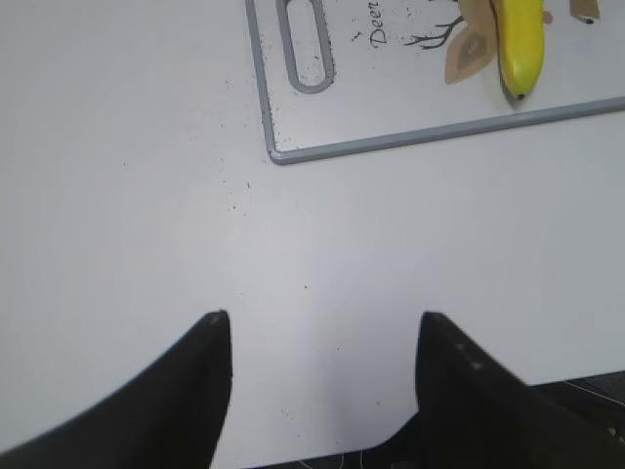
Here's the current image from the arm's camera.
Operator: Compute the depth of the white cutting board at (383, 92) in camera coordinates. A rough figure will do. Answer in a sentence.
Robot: The z-distance from the camera to the white cutting board at (383, 92) is 41 centimetres.
